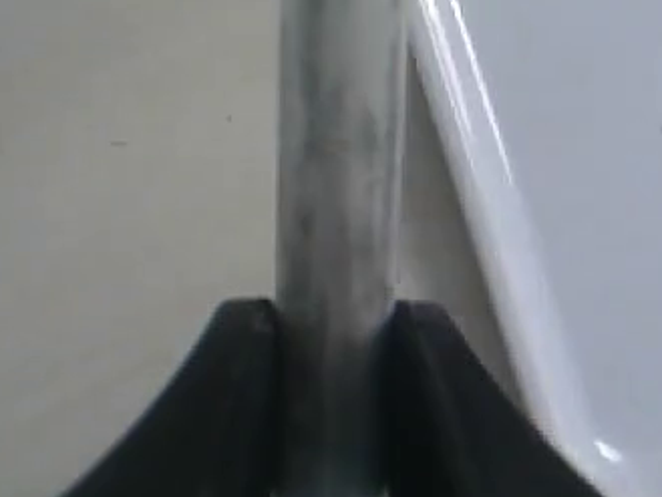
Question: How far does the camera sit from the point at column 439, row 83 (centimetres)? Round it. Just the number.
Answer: 27

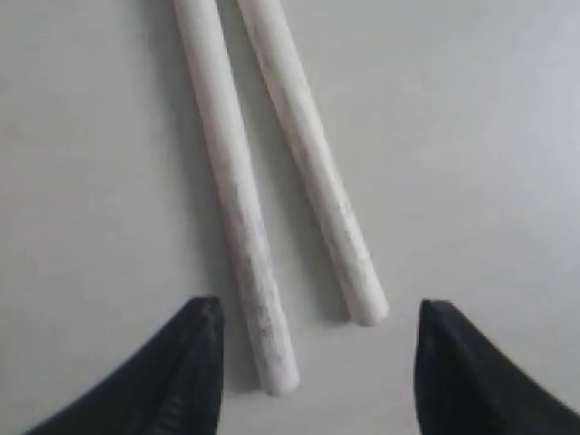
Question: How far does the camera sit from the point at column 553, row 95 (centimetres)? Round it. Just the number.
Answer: 25

